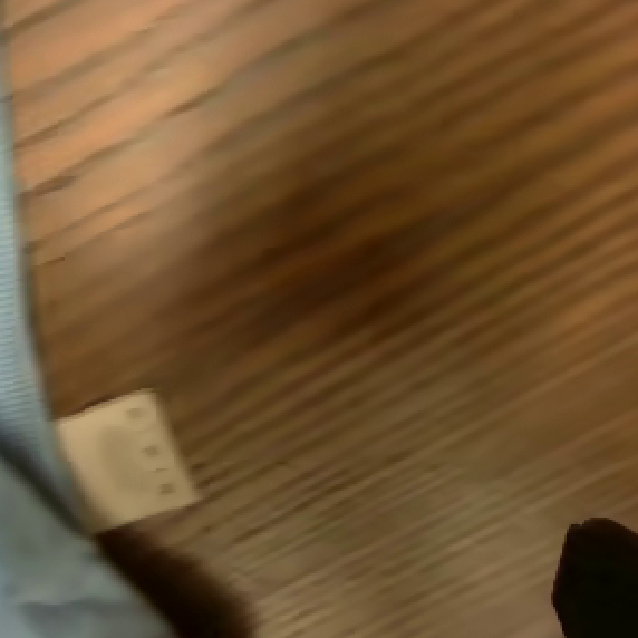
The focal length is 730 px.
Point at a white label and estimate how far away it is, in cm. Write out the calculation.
Position in the image: (121, 449)
Endpoints: (107, 404), (146, 516)
Span in pixels = √((146 − 107)² + (516 − 404)²) = 119 px
Actual span ≈ 2.6 cm
Distance from the camera = focal length × actual span ÷ span in pixels = 730 × 2.6 ÷ 119 = 15.9 cm
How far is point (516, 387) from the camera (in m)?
0.143
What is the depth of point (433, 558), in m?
0.151
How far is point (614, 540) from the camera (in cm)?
8.3
